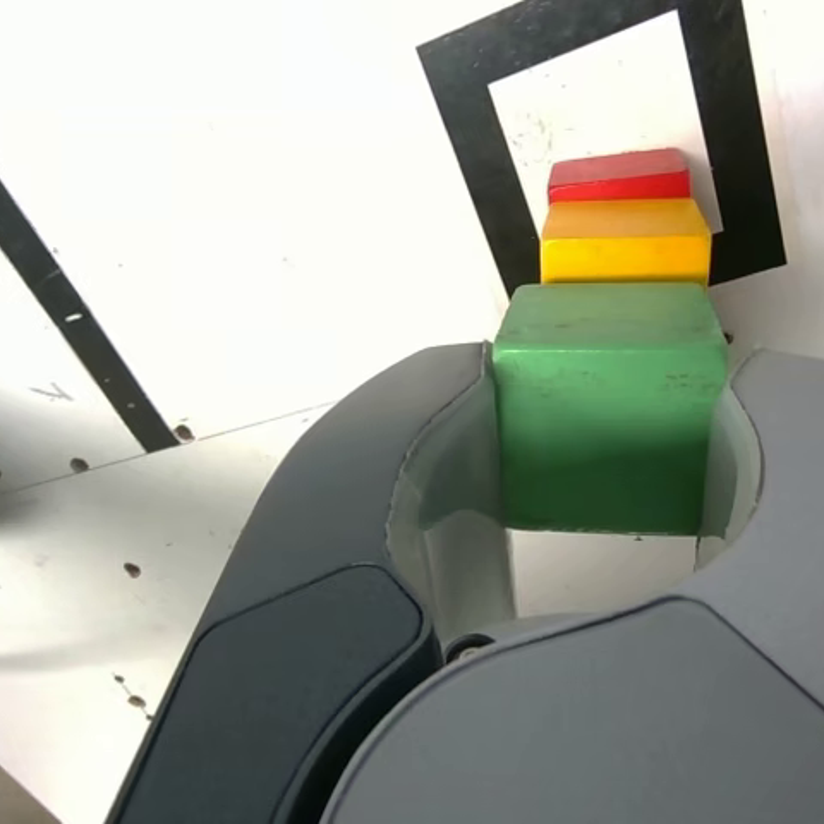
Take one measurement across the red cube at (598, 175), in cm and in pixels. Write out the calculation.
Actual size ≈ 4.1 cm
Edge pixels: (549, 178), (689, 172)
Apparent size = √((689 − 549)² + (178 − 172)²) = 140 px
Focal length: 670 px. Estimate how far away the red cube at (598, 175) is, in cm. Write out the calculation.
Distance from the camera = focal length × actual size / apparent size = 670 × 4.1 / 140 = 19.6 cm
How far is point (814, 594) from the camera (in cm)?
6.3
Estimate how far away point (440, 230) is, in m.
0.243
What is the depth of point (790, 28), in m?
0.198
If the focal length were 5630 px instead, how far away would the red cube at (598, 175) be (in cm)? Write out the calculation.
Distance from the camera = focal length × actual size / apparent size = 5630 × 4.1 / 140 = 164.9 cm
